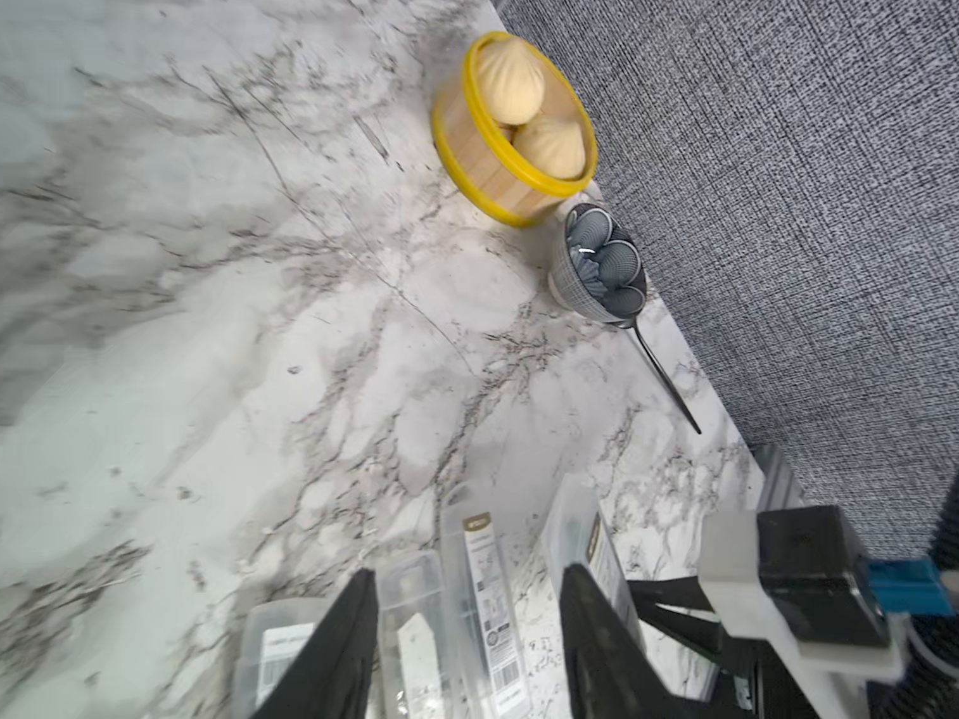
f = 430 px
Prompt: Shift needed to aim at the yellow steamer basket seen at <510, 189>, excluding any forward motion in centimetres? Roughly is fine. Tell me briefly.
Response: The move is 5 centimeters right and 3 centimeters up.

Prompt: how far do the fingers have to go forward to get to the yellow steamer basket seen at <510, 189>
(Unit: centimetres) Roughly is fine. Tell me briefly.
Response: Around 34 centimeters forward.

